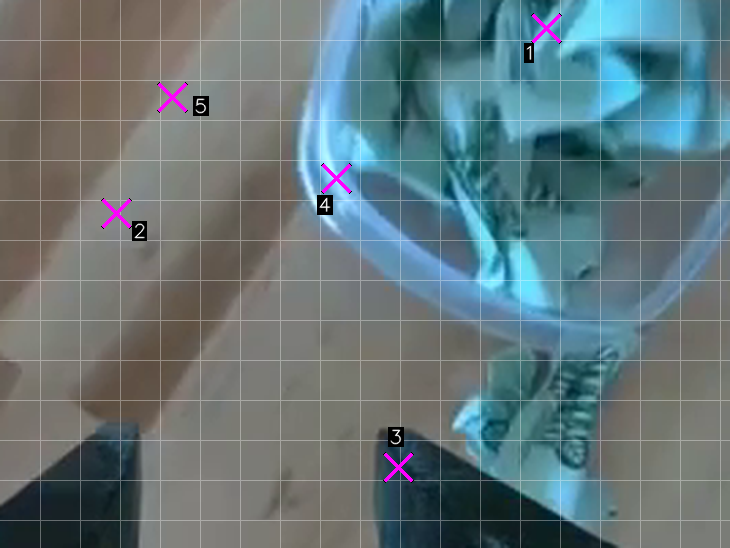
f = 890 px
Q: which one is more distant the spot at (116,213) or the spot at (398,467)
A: spot at (116,213)
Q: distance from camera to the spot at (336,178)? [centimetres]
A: 20.9
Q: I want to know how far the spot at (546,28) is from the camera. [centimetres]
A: 20.4
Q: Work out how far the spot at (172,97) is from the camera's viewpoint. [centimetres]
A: 21.4
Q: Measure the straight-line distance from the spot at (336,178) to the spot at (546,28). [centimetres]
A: 5.4
